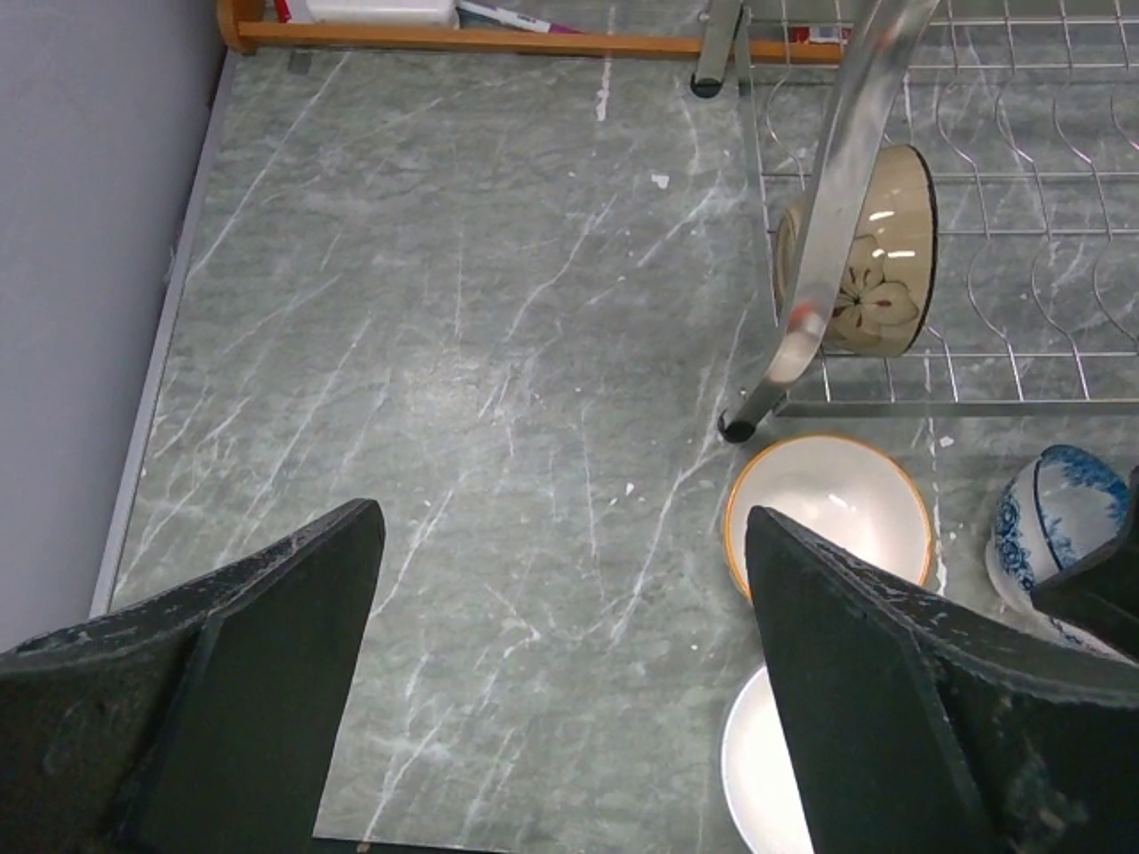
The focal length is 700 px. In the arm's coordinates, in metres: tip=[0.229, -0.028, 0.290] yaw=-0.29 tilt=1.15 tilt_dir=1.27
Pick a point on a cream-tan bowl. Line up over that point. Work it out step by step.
Cream-tan bowl: pixel (892, 262)
Spot straight below the gripper: (564, 591)
Offset right in the picture ≈ 0.156 m
Offset up in the picture ≈ 0.149 m
Picture right, in the arm's axes = (cos(yaw), sin(yaw)) = (cos(-0.29), sin(-0.29)) = (0.958, -0.286)
Picture up, in the arm's axes = (-sin(yaw), cos(yaw)) = (0.286, 0.958)
Move = offset right × picture right + offset up × picture up = 0.156 × (0.958, -0.286) + 0.149 × (0.286, 0.958) = (0.192, 0.098) m
Target = tip + move = (0.229, -0.028) + (0.192, 0.098) = (0.421, 0.070) m
Length of the move = √(0.192² + 0.098²) = 0.216 m
Lined up to begin with (within 0.02 m)? 0.216 ≥ 0.02, so no
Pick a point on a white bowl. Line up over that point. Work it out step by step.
White bowl: pixel (840, 488)
Spot straight below the gripper: (564, 591)
Offset right in the picture ≈ 0.164 m
Offset up in the picture ≈ 0.060 m
Picture right, in the arm's axes = (cos(yaw), sin(yaw)) = (cos(-0.29), sin(-0.29)) = (0.958, -0.286)
Picture up, in the arm's axes = (-sin(yaw), cos(yaw)) = (0.286, 0.958)
Move = offset right × picture right + offset up × picture up = 0.164 × (0.958, -0.286) + 0.060 × (0.286, 0.958) = (0.174, 0.011) m
Target = tip + move = (0.229, -0.028) + (0.174, 0.011) = (0.403, -0.017) m
Length of the move = √(0.174² + 0.011²) = 0.174 m
Lined up to begin with (within 0.02 m)? 0.174 ≥ 0.02, so no
